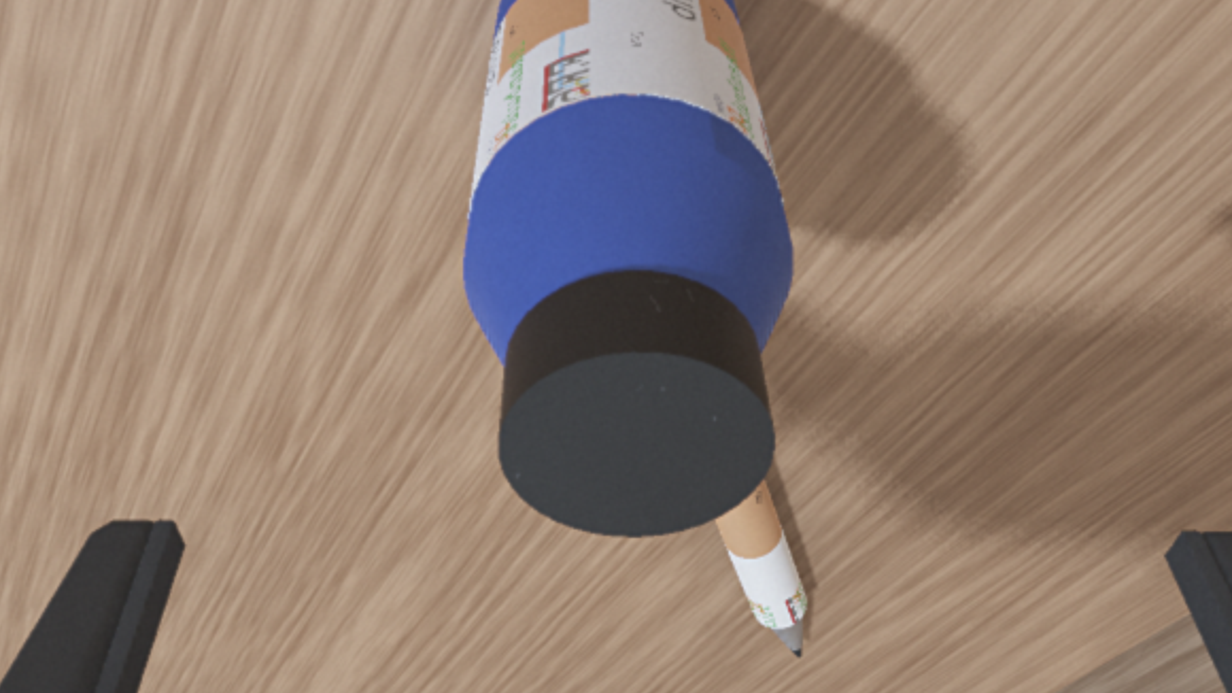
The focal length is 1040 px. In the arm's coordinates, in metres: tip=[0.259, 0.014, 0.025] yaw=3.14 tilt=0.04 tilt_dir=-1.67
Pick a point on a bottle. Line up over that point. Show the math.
Bottle: at (627, 234)
Going straight down, the gripper lands at: (669, 486)
Error right in the picture ≈ -0.005 m
Error up in the picture ≈ 0.022 m
Picture right, in the arm's axes = (cos(yaw), sin(yaw)) = (cos(3.14), sin(3.14)) = (-1.000, 0.002)
Picture up, in the arm's axes = (-sin(yaw), cos(yaw)) = (-0.002, -1.000)
Move = error right × picture right + error up × picture up = -0.005 × (-1.000, 0.002) + 0.022 × (-0.002, -1.000) = (0.005, -0.022) m
New position = tip + move = (0.259, 0.014) + (0.005, -0.022) = (0.264, -0.008) m
Distance to move = √(0.005² + (-0.022)²) = 0.023 m
Lined up already (within 0.02 m)? 0.023 ≥ 0.02, so no
